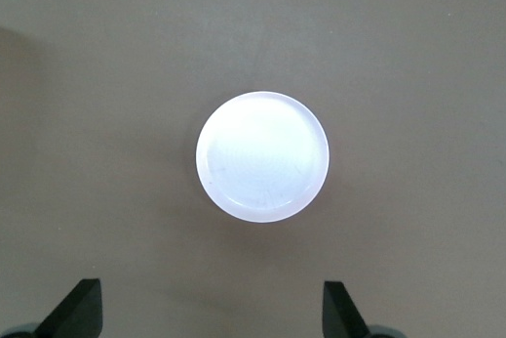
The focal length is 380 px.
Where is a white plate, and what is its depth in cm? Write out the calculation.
Position in the image: (261, 151)
Edges: (196, 157), (329, 157)
Size in pixels = 329 - 196 = 133 px
Real size ≈ 18.6 cm
Depth = focal length × real size / size in pixels = 380 × 18.6 / 133 = 53.1 cm
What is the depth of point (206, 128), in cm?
52.7
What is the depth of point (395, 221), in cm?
55.2
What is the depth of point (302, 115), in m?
0.52
